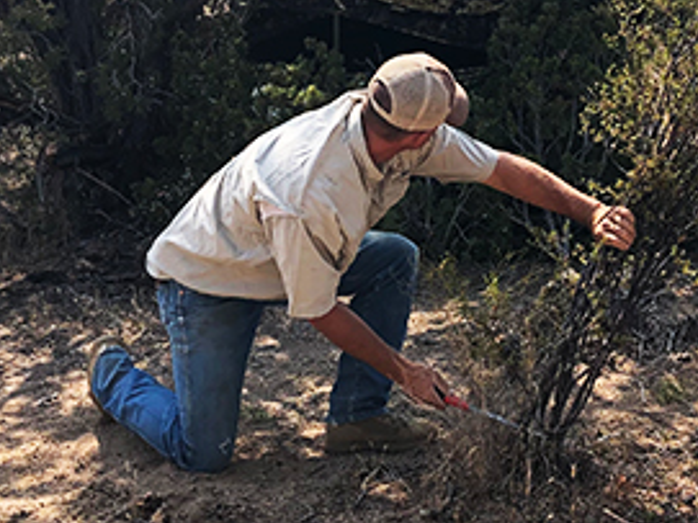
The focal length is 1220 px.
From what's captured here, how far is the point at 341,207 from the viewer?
3304 mm

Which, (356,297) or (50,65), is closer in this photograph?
(356,297)

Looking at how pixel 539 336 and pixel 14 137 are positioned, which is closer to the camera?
pixel 539 336

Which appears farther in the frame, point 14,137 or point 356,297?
point 14,137

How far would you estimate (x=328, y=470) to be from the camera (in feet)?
13.0

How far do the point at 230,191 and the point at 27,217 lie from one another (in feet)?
10.8

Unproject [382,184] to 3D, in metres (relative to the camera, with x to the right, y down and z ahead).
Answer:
(0.10, -0.22, 3.46)

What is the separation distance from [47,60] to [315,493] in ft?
10.5

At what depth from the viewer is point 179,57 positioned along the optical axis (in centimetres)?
619

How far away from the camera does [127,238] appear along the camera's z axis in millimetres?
6535

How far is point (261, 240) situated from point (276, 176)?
0.95 ft

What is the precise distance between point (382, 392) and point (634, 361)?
47.9 inches

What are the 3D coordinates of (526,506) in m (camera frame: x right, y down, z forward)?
(0.51, 0.71, 3.51)

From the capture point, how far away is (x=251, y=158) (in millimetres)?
3598

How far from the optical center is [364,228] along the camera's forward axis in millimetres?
3378

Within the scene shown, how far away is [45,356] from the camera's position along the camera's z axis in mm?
5329

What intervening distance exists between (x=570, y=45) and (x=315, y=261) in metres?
3.31

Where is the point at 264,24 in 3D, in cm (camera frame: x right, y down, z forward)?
(-48, -134, 686)

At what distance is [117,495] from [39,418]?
0.86 metres

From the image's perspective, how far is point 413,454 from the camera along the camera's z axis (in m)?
3.99

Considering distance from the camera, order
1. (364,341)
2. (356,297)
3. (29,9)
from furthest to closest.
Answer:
(29,9) → (356,297) → (364,341)

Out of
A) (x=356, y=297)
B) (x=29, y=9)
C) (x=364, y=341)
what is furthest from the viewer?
(x=29, y=9)

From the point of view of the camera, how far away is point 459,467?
3581mm
